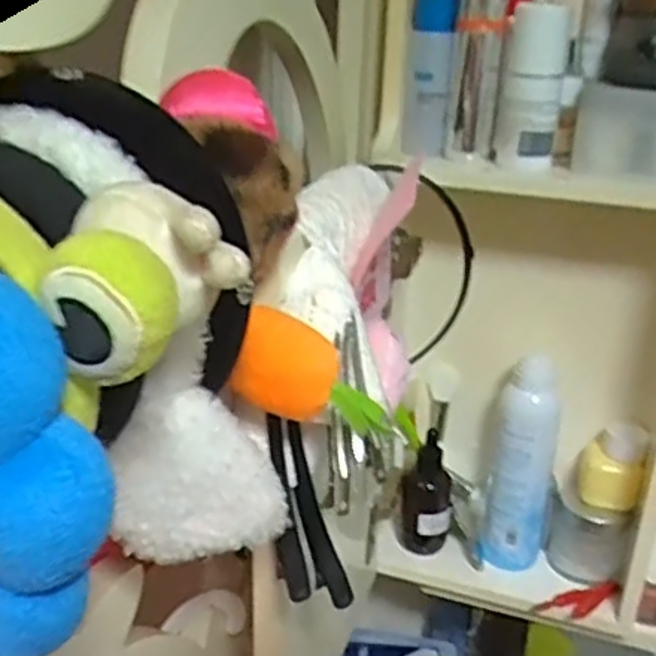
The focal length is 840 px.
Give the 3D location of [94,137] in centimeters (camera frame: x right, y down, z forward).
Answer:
(-8.3, -6.7, 29.7)

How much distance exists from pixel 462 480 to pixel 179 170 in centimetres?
55.5

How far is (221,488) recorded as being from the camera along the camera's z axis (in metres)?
0.34

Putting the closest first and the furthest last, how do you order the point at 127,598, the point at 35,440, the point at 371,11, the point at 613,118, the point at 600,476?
1. the point at 35,440
2. the point at 127,598
3. the point at 613,118
4. the point at 371,11
5. the point at 600,476

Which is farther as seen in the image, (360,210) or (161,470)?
(360,210)

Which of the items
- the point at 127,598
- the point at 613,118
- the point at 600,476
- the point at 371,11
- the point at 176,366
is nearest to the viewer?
the point at 176,366

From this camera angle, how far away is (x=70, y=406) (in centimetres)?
24.3

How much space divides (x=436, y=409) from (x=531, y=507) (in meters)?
0.12

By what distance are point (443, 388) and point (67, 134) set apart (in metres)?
0.54

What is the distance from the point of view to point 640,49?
56.0cm

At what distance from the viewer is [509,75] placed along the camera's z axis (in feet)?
1.91

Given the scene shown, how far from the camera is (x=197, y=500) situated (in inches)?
13.34

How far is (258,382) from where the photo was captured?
35.6cm

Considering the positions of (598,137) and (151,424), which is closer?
(151,424)

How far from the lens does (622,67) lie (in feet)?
1.89

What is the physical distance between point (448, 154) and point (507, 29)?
9.5 cm

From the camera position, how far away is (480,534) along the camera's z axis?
76.0cm

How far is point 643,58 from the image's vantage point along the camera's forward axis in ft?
1.81

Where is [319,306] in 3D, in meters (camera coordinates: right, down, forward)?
(-0.004, -0.010, 0.403)

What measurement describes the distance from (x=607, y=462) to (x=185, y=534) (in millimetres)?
462

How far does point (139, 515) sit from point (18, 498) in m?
0.13

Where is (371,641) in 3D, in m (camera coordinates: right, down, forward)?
(0.046, 0.330, 0.874)

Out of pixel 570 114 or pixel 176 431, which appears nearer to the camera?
pixel 176 431
